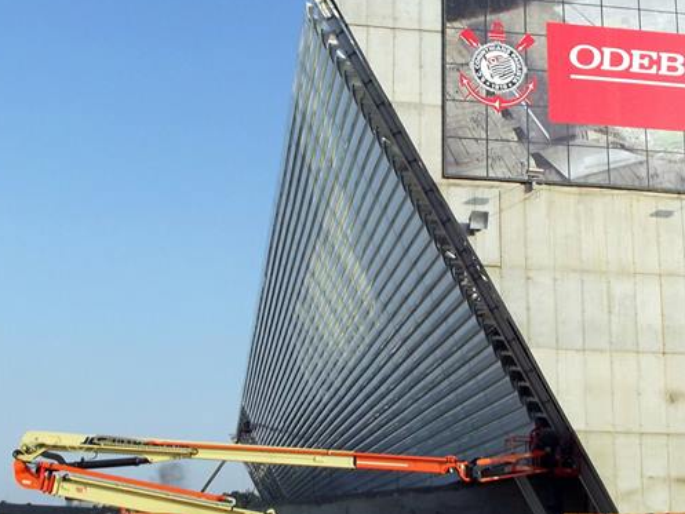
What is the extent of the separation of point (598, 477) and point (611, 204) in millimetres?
7268

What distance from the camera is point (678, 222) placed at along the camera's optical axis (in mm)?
29474

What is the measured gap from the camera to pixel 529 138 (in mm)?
29286

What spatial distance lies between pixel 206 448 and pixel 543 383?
9.05 metres

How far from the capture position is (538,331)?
92.4 ft

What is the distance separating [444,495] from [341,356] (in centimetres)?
1207

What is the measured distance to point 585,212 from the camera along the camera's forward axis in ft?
95.7

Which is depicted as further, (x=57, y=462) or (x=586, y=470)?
(x=586, y=470)

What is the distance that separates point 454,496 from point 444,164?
40.4 feet

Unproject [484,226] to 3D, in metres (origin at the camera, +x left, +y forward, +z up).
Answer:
(-3.71, 28.38, 0.79)

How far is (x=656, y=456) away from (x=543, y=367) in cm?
375

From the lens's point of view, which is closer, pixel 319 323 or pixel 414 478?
pixel 414 478

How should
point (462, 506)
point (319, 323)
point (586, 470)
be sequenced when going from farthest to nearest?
1. point (319, 323)
2. point (462, 506)
3. point (586, 470)

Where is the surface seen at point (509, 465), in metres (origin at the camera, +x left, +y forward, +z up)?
(-4.50, 29.31, -5.61)

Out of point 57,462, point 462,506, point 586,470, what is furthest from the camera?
point 462,506

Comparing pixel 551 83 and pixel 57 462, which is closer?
pixel 57 462

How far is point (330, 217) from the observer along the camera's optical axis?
43135mm

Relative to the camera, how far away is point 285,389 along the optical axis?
6192cm

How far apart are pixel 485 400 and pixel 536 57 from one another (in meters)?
10.6

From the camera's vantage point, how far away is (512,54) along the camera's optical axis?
29.7 meters

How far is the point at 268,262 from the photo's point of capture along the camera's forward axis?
62.4m

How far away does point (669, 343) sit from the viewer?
28692mm

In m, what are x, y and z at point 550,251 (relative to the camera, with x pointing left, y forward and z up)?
(-5.51, 28.72, 0.15)
